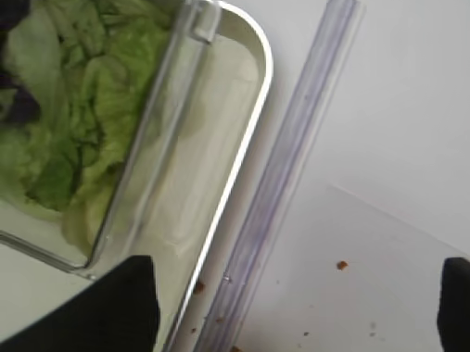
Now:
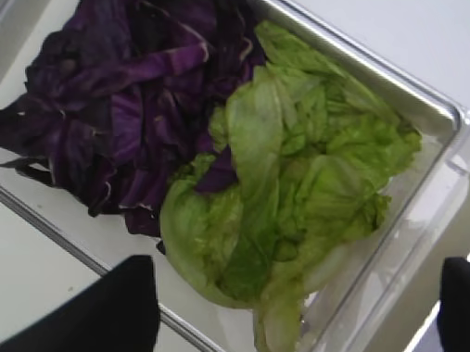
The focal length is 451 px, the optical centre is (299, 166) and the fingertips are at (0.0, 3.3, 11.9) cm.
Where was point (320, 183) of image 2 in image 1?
[100, 84]
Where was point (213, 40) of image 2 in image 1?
out of view
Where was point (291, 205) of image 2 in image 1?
[78, 110]
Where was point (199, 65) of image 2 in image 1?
out of view
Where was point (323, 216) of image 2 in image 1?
[111, 114]
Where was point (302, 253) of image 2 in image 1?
[105, 154]
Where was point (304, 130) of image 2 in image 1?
[79, 42]
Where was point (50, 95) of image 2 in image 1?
out of view
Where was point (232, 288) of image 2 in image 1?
[43, 196]
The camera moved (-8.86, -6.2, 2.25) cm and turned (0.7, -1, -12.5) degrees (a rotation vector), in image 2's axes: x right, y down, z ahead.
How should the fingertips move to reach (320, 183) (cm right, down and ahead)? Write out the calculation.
Match in image 1: (100, 84)
Lens distortion: small
With the camera's turn undone = (100, 84) rotated by (-0.7, 1, 12.5) degrees = (131, 50)
Disparity in x = 131 - 320 = -189 px
Pixels from centre = 131 - 299 = -168 px
Depth = (focal length * move right - pixels from centre * move ahead) / disparity = (451 * (-8.86) - (-168) * 2.25) / (-189) = (-3995.86 - (-378)) / (-189) = -3617.86 / (-189) = 19.1 cm
Right of the camera = (x - centre x) * depth / focal length = (320 - 299) * 19.1 / 451 = 0.9 cm
Down from the camera = (y - centre y) * depth / focal length = (183 - 166) * 19.1 / 451 = 0.7 cm
From the fingertips = (right, down, depth) - fingertips = (0.9, 0.7, 19.1) - (0.0, 3.3, 11.9) = (0.9, -2.6, 7.2) cm
Between the fingers? no
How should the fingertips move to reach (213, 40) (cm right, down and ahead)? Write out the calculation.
Match in image 1: out of view, so can't triangulate
Depth: about 20.7 cm
Right of the camera = (x - centre x) * depth / focal length = (213 - 299) * 20.7 / 451 = -3.9 cm
Down from the camera = (y - centre y) * depth / focal length = (40 - 166) * 20.7 / 451 = -5.8 cm
From the fingertips = (right, down, depth) - fingertips = (-3.9, -5.8, 20.7) - (0.0, 3.3, 11.9) = (-3.9, -9.1, 8.8) cm
Between the fingers? no
